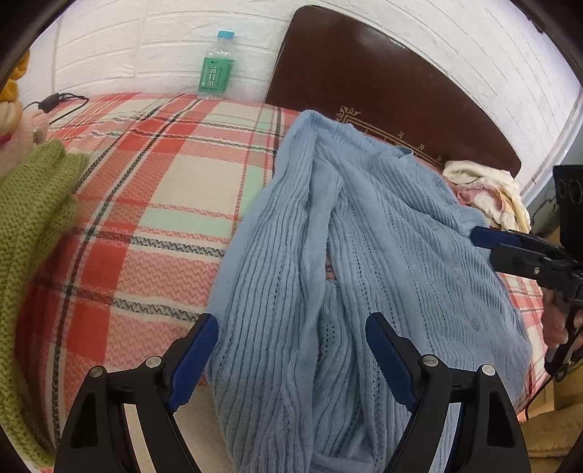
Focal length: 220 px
Note to self: check how much farther the point at (377, 155) is from the camera than the point at (381, 263). In cm, please.

13.9

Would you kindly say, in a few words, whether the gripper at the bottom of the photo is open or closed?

It is open.

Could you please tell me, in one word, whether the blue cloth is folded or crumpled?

Crumpled

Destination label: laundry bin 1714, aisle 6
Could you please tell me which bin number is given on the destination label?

Bin 1714

How far is the dark wooden headboard @ (383, 80) from where the picture was taken, in cm?

33.2

Camera-to-light blue knit cardigan @ (364, 255) range, in cm?

18.1

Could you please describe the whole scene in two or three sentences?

A long piece of blue fabric lies across a surface covered with a red, cream and green checked cloth, with black gripper fingers in the foreground. A bottle and a dark brown panel are near a white brick wall at the back. Green fabric is at the left edge, and a hand and another black device are at the right.

